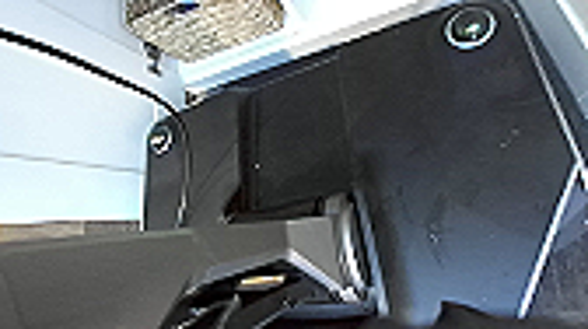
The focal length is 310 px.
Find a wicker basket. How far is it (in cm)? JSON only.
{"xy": [190, 29], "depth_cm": 69.4}
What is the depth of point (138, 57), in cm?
72.4
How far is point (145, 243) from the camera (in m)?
0.134
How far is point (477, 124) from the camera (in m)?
0.364
